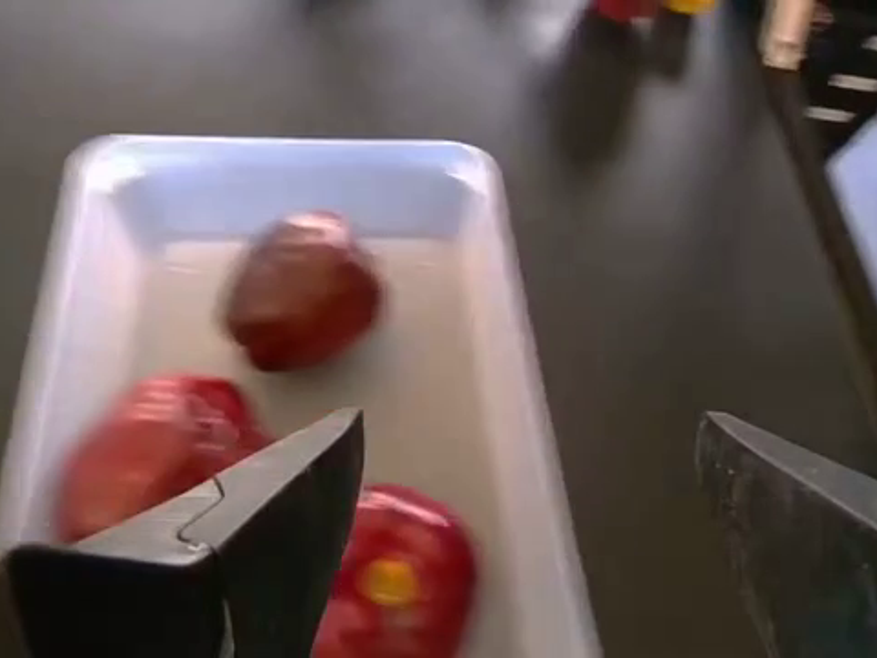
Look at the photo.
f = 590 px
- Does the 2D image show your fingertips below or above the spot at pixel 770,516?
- The fingertips appear above the spot at pixel 770,516 in the 2D image.
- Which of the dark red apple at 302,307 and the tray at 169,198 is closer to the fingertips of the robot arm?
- The answer is the dark red apple.
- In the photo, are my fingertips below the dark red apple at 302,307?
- Yes.
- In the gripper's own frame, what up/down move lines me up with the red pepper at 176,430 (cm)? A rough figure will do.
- It's 4 cm down in the gripper's frame.
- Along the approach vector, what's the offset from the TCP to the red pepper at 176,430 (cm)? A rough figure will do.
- That'd be 7 cm.
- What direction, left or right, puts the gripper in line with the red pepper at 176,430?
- Left, I think.
